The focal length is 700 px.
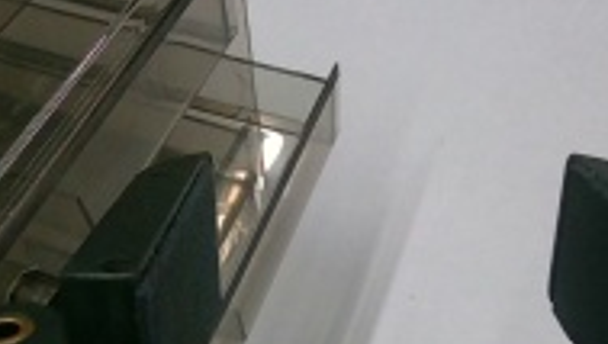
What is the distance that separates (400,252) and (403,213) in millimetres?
17

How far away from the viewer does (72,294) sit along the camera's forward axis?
0.251 ft

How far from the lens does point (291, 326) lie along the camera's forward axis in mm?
229

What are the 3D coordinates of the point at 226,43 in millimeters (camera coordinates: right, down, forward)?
(-22, -36, 204)

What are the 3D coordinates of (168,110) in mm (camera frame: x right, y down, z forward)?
(-34, -15, 182)

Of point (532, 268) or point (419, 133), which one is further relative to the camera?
point (419, 133)

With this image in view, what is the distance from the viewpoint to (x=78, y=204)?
0.501 ft

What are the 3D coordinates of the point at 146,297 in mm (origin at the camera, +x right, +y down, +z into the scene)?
(-17, 14, 76)

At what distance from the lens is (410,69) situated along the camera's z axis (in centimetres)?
30.4

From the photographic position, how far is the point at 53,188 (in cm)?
14.2

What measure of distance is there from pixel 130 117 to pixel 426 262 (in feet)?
0.40

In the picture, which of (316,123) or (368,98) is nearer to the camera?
(316,123)

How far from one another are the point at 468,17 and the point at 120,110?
21.0 cm

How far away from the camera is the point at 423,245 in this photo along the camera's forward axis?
0.25 meters

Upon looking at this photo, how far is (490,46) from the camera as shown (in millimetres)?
311

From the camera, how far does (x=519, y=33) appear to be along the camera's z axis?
317mm

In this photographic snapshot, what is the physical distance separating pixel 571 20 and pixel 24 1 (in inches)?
9.10

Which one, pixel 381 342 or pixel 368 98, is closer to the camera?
pixel 381 342

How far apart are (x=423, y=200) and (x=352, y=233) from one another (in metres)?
0.03

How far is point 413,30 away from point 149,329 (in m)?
0.26

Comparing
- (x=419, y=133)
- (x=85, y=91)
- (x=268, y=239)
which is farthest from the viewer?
(x=419, y=133)

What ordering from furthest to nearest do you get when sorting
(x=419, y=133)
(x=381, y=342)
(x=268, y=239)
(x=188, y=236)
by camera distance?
(x=419, y=133) > (x=381, y=342) > (x=268, y=239) > (x=188, y=236)

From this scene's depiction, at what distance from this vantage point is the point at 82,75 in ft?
0.50
